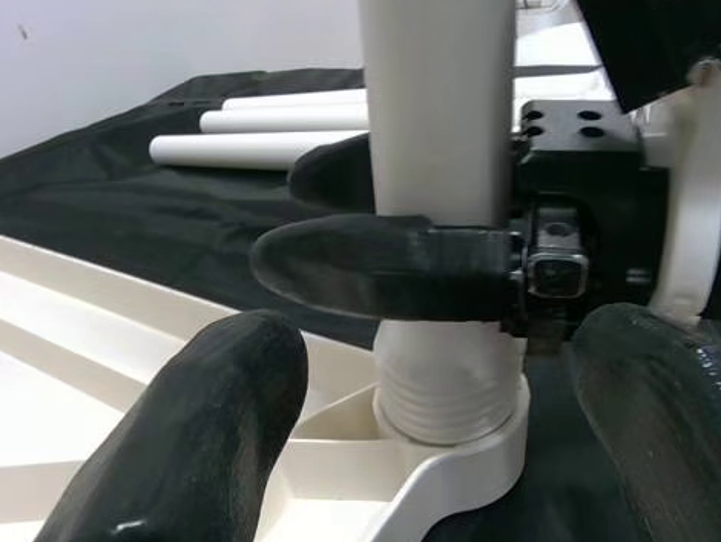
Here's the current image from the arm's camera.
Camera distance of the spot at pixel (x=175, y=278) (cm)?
It's about 35.3 centimeters away.
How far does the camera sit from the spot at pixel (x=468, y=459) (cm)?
It's about 18.6 centimeters away.
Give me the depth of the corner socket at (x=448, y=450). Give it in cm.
It's roughly 18.4 centimeters from the lens.
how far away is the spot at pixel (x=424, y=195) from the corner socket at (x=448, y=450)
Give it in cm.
Approximately 8.3 centimeters.
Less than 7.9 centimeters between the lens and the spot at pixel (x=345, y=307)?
Nope.
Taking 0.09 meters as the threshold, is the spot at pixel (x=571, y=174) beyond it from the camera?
Yep.
